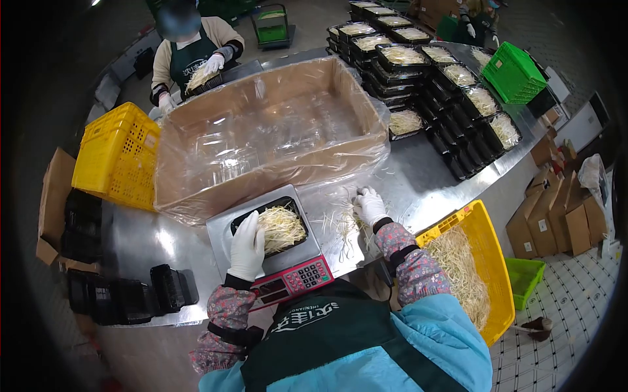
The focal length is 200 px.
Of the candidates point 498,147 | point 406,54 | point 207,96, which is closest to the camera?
point 498,147

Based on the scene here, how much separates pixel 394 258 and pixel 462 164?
49.6 cm

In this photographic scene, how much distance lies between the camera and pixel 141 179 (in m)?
0.511

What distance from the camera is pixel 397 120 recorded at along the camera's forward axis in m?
0.697

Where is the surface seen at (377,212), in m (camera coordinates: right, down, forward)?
(0.159, 0.054, 0.555)

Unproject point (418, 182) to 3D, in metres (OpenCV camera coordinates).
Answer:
(0.361, -0.043, 0.688)

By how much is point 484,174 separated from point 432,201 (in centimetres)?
35.9

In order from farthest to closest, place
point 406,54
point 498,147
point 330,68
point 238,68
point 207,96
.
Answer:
point 238,68 → point 330,68 → point 207,96 → point 406,54 → point 498,147

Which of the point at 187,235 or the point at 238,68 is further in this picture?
the point at 238,68

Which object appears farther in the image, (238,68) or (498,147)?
(238,68)

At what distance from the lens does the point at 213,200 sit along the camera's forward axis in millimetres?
516

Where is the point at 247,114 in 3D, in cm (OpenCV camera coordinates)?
(-32.5, -34.7, 78.9)

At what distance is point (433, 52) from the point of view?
0.530 metres

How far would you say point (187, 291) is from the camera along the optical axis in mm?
556

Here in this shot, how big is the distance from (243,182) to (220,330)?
1.194ft

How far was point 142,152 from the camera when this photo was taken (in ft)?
1.696

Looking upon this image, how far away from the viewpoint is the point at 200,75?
648mm

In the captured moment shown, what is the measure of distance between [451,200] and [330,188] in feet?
1.542

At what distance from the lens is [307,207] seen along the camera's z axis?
0.667m

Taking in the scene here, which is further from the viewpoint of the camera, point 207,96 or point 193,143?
point 193,143

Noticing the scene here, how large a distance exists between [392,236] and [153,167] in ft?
2.814

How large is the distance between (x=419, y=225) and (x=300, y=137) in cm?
51.9

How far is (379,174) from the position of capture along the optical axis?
697 mm
